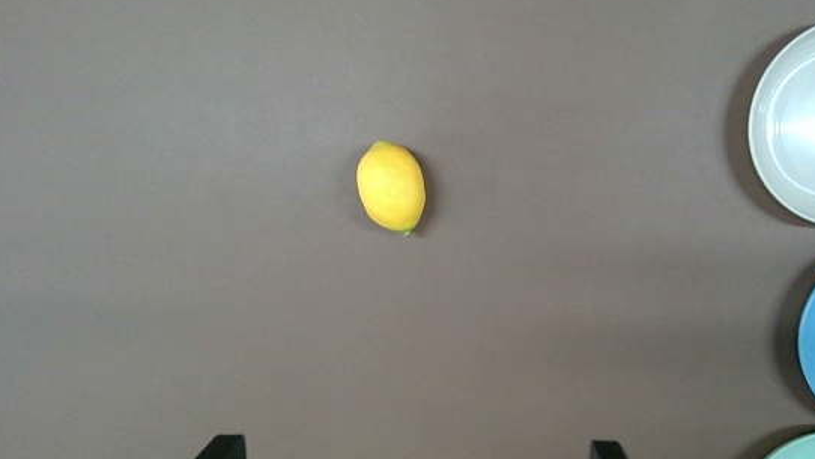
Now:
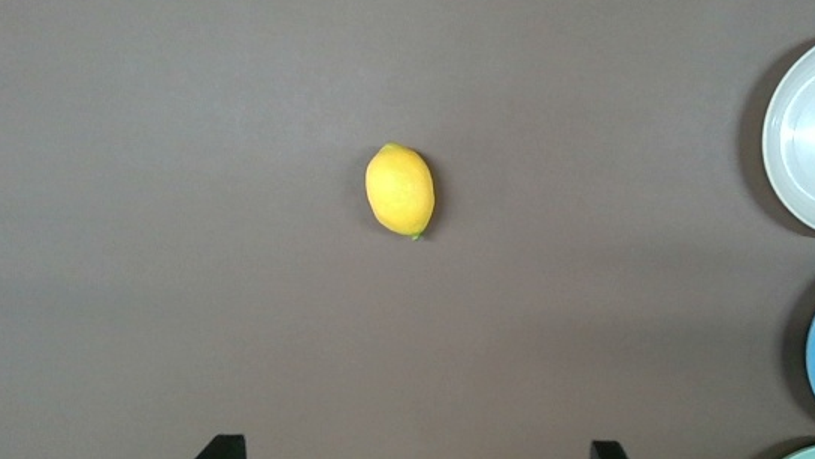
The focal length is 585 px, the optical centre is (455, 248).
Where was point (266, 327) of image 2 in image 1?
[262, 326]
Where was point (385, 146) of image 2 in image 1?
[376, 144]
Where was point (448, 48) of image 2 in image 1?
[437, 47]
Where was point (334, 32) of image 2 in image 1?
[324, 33]
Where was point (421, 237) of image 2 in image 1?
[413, 232]
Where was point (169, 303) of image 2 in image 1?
[165, 304]
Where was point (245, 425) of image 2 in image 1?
[245, 425]
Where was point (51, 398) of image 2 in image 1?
[51, 400]
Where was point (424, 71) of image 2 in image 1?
[413, 70]
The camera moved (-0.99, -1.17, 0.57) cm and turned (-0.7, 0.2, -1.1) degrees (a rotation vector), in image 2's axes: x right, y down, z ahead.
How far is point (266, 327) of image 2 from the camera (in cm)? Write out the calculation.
Match in image 1: (262, 326)
Lens distortion: small
With the camera's turn undone = (262, 326) rotated by (0.7, -0.2, 1.1) degrees = (259, 315)
Parallax in y = 315 - 327 = -12 px
Pixels from centre = 315 - 248 = 67 px
Depth = (focal length × move down - pixels from centre × move ahead) / parallax = (585 × (-1.17) - 67 × 0.57) / (-12) = (-684.45 - 38.19) / (-12) = -722.64 / (-12) = 60.2 cm
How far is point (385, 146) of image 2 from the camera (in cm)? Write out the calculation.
Match in image 1: (376, 144)
Lens distortion: small
With the camera's turn undone = (376, 144) rotated by (0.7, -0.2, 1.1) degrees = (376, 135)
Parallax in y = 135 - 146 = -11 px
Pixels from centre = 135 - 248 = -113 px
Depth = (focal length × move down - pixels from centre × move ahead) / parallax = (585 × (-1.17) - (-113) × 0.57) / (-11) = (-684.45 - (-64.41)) / (-11) = -620.04 / (-11) = 56.4 cm
